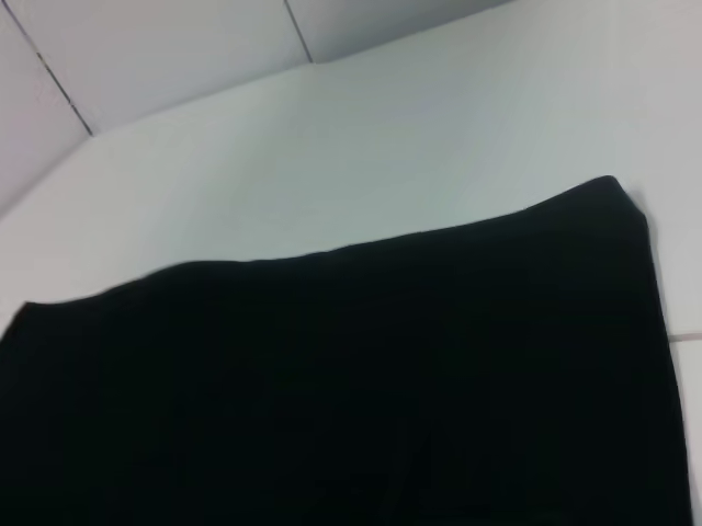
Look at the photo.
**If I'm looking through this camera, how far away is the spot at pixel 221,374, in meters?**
Maybe 0.413m.

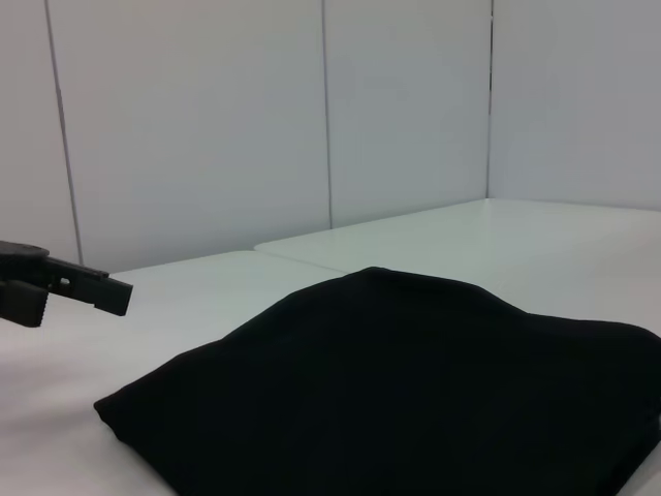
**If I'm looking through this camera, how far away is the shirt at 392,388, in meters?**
Maybe 0.410m.

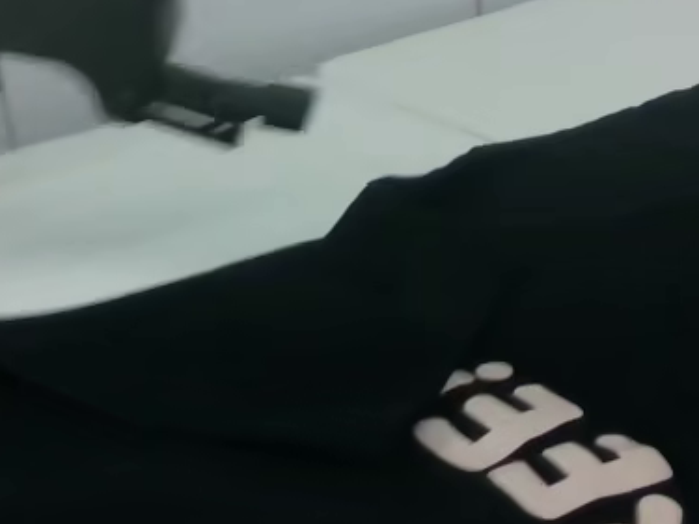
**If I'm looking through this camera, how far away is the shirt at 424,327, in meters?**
Maybe 0.471m.

